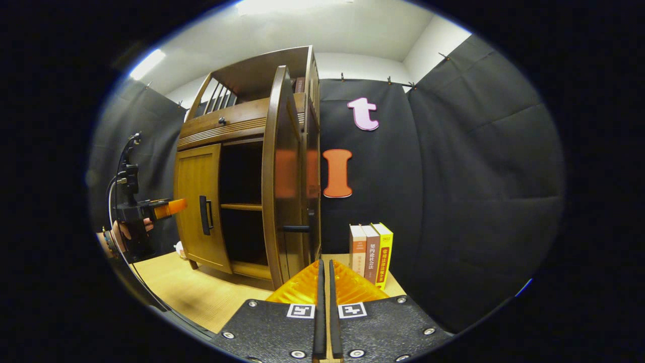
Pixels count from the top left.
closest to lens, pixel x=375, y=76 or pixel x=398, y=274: Pixel x=398, y=274.
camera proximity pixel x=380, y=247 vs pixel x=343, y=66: Pixel x=380, y=247.
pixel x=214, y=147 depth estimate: 0.424 meters.
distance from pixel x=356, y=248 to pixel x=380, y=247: 0.069 meters.
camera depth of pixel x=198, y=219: 0.426 meters.
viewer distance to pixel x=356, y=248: 0.412 meters.
